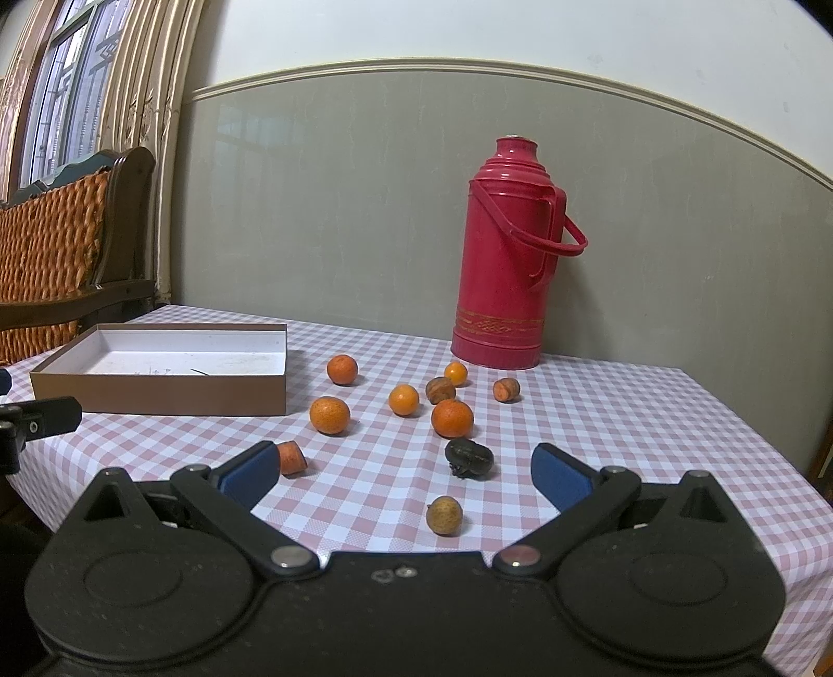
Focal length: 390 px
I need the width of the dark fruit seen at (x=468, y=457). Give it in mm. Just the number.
43
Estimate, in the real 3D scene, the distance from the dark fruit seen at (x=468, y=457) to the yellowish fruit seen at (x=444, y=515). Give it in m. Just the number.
0.073
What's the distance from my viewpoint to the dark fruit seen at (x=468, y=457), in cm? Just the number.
30.5
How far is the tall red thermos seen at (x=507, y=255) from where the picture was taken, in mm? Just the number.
549
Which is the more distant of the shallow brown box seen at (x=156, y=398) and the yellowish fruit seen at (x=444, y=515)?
shallow brown box
